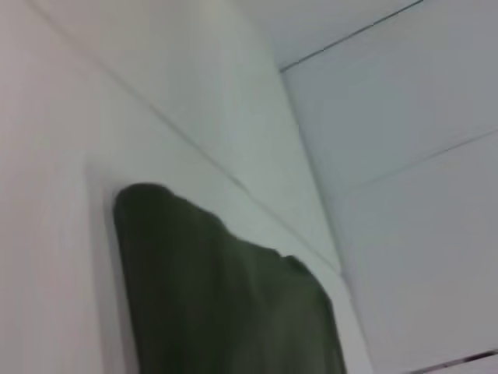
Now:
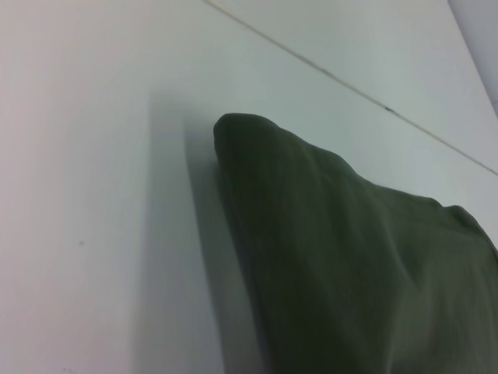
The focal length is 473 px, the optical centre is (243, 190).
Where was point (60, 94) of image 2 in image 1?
out of view
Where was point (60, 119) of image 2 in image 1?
out of view
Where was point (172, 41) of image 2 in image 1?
[55, 76]
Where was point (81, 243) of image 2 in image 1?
out of view
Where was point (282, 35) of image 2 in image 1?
[153, 99]
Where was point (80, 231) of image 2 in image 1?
out of view
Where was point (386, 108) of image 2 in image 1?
[234, 182]
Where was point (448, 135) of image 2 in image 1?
[282, 216]
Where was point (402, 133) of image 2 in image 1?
[245, 205]
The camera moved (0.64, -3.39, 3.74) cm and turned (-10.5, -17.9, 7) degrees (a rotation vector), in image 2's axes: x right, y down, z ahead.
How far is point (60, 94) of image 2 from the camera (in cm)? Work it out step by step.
In image 1: out of view, so can't triangulate
Estimated depth ≈ 20.0 cm
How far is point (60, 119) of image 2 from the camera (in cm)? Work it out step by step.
In image 1: out of view, so can't triangulate
Estimated depth ≈ 19.5 cm
